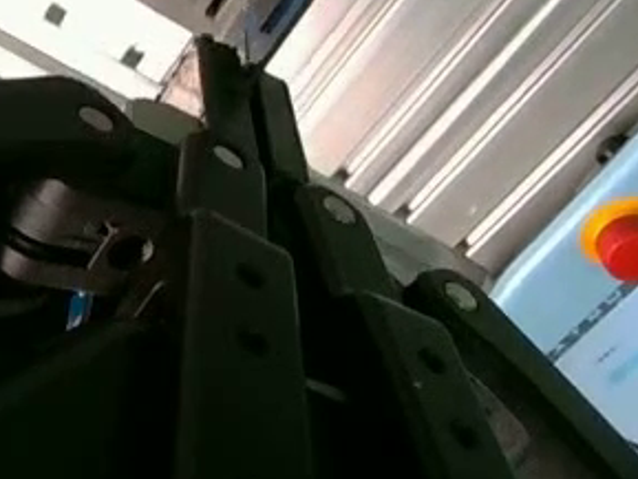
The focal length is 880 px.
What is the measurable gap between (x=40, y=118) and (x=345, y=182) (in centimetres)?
33.9

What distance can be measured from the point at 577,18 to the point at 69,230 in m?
0.337

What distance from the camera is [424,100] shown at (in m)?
0.415

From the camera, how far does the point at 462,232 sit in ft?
1.522

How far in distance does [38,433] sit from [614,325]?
1.398 ft

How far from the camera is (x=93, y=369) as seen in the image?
82 millimetres

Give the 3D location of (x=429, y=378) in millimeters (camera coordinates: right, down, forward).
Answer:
(11, 15, 99)

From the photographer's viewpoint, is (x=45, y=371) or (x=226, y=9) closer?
(x=45, y=371)

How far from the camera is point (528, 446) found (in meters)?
0.117

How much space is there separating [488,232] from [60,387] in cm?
40.3

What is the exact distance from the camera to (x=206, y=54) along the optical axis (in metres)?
0.158

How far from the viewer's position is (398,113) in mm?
419

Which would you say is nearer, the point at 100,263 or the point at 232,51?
the point at 100,263

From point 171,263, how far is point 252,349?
1.8cm

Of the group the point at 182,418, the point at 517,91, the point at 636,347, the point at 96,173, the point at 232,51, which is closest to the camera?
the point at 182,418

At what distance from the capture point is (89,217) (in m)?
0.109

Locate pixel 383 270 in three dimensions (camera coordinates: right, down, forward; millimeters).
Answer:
(9, 4, 127)

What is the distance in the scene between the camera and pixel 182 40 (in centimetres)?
38.2

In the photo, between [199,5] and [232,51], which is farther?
[199,5]

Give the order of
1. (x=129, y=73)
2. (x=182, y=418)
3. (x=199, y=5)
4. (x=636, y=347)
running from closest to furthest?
(x=182, y=418)
(x=199, y=5)
(x=129, y=73)
(x=636, y=347)

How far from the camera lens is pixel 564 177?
0.447 m

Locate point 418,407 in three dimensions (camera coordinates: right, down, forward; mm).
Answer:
(10, 17, 93)
